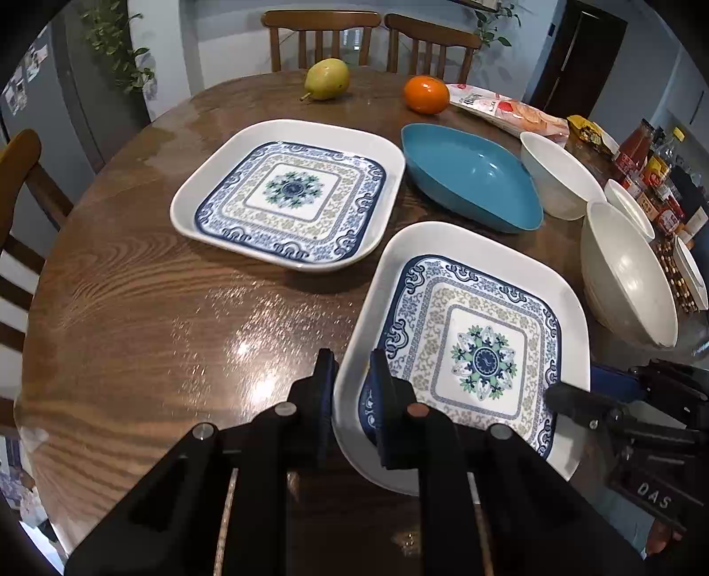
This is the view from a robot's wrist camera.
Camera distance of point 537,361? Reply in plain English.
Relative to the camera, point 537,361 sits at a depth of 13.7 cm.
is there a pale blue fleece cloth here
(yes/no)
No.
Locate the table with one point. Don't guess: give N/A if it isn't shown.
155,310
